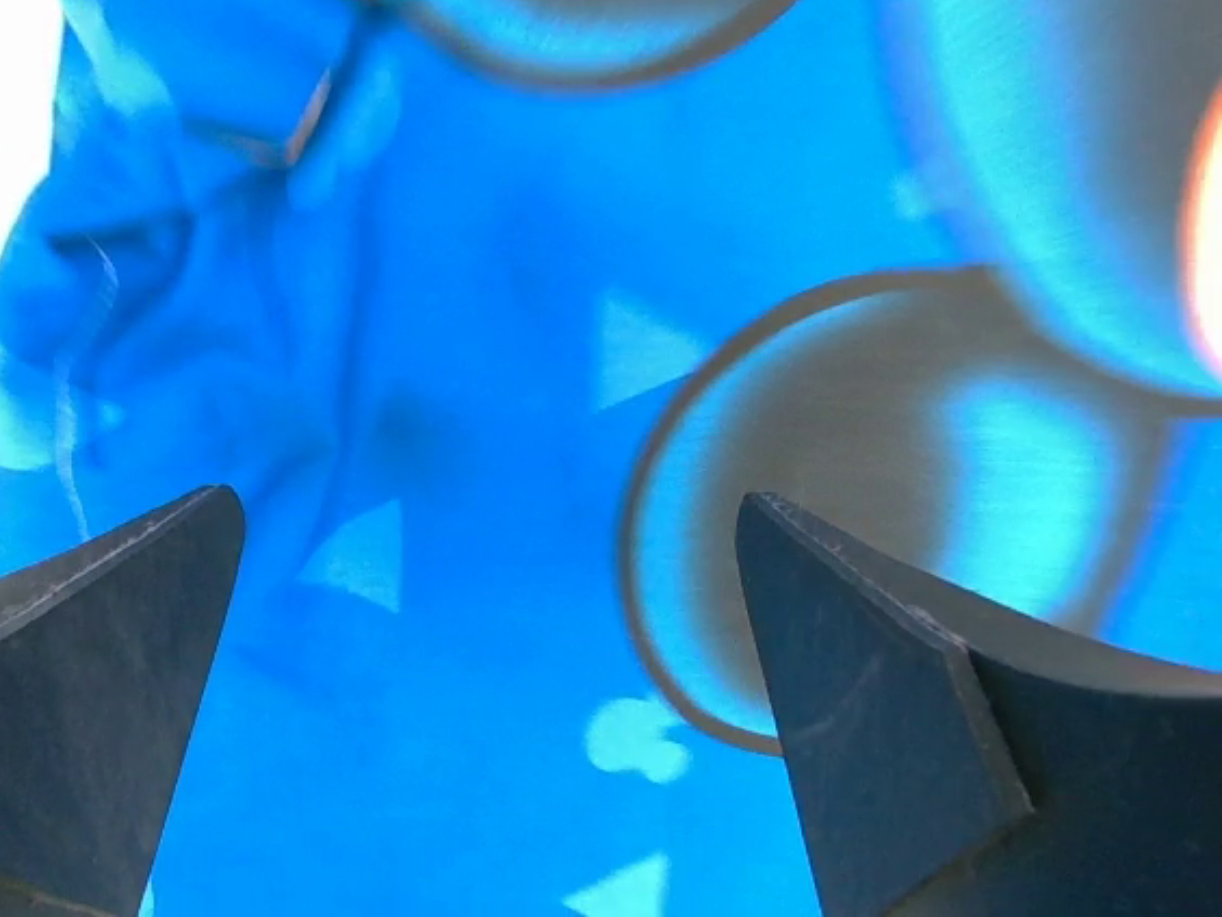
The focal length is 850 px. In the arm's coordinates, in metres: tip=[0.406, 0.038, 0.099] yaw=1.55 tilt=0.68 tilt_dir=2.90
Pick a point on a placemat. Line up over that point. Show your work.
Placemat: at (488, 311)
Going straight down, the gripper lands at: (449, 413)
Gap right in the picture ≈ 0.009 m
Gap up in the picture ≈ 0.026 m
Picture right, in the arm's axes = (cos(yaw), sin(yaw)) = (cos(1.55), sin(1.55)) = (0.021, 1.000)
Picture up, in the arm's axes = (-sin(yaw), cos(yaw)) = (-1.000, 0.021)
Move = gap right * picture right + gap up * picture up = 0.009 * (0.021, 1.000) + 0.026 * (-1.000, 0.021) = (-0.026, 0.010) m
Goal = tip + move = (0.406, 0.038) + (-0.026, 0.010) = (0.380, 0.048) m
Length of the move = sqrt((-0.026)^2 + 0.010^2) = 0.028 m
Lined up already (within 0.02 m)? 0.028 >= 0.02, so no
